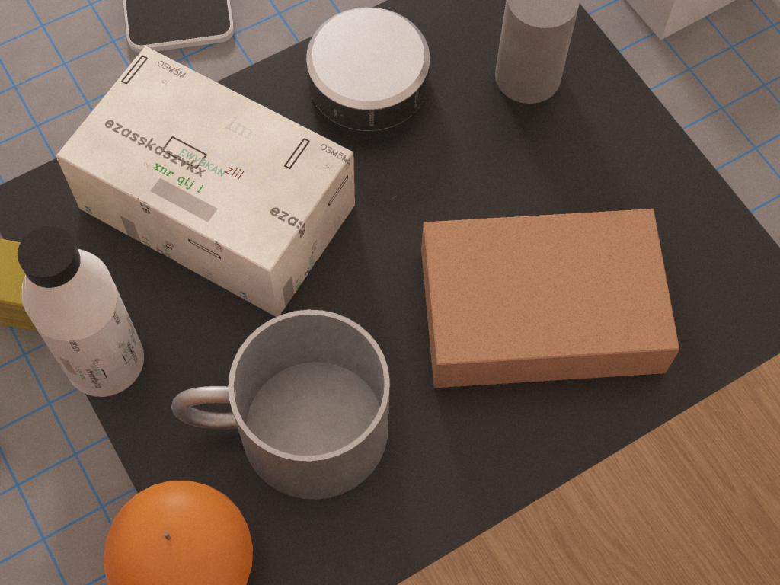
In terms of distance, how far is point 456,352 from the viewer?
0.74 metres

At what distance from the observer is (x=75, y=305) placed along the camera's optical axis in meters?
0.66

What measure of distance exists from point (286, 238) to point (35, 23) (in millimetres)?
295

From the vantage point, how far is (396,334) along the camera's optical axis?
0.79m

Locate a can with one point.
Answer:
(368, 68)

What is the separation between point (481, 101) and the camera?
865 mm

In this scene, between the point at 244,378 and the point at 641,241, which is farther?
the point at 641,241

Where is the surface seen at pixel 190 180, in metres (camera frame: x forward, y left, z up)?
(0.755, 0.123, 0.069)

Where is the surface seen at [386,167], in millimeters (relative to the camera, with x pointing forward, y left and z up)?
(841, 2, 86)

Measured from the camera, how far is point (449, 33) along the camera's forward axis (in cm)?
88.9

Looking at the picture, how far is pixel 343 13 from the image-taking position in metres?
0.85

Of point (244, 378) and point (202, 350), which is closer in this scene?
point (244, 378)

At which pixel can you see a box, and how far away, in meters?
(210, 179), 0.755 meters

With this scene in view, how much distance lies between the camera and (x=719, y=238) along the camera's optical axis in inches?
32.32

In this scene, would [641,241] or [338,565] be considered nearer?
[338,565]

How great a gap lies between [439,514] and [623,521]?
0.93 metres

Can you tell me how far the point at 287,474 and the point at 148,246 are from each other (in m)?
0.20

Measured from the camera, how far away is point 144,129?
770mm

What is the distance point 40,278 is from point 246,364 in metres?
0.14
